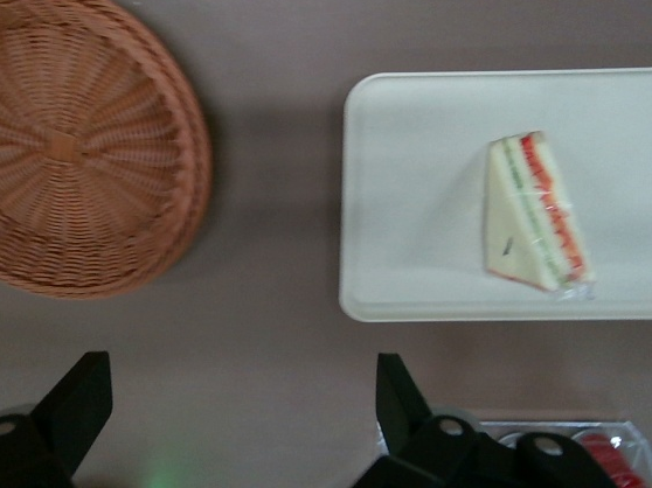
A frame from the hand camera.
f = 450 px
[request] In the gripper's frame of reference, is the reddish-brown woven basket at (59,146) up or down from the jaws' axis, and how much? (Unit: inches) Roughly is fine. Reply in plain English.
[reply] The TCP, moving up or down in the end effector's frame to center on the reddish-brown woven basket at (59,146), needs to go 3 inches up.
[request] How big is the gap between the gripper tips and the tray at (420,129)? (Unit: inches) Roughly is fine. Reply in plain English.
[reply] Right now, the tray at (420,129) is 13 inches from the gripper tips.
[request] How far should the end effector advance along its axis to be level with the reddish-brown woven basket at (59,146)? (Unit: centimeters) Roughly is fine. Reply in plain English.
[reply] Along the tool axis, the reddish-brown woven basket at (59,146) sits beyond the tool tip by 29 centimeters.
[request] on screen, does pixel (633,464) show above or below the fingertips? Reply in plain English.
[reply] In the photo, pixel (633,464) is below the fingertips.
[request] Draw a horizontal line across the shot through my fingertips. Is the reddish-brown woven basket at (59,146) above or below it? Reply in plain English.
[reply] The reddish-brown woven basket at (59,146) appears above the fingertips in the shot.
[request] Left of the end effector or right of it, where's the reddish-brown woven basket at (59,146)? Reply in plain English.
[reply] In this image, the reddish-brown woven basket at (59,146) sits on the gripper's left.
